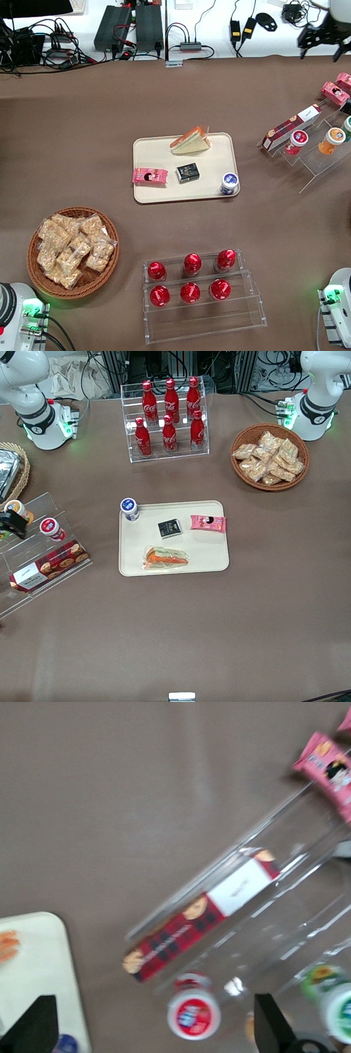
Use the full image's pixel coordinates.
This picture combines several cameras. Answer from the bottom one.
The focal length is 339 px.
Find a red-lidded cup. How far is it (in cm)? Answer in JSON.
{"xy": [194, 1012], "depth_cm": 38.2}
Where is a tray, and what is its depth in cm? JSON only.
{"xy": [36, 960], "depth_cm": 55.2}
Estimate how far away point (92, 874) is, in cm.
54.6
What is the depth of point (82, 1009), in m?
0.56
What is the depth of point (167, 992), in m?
0.55
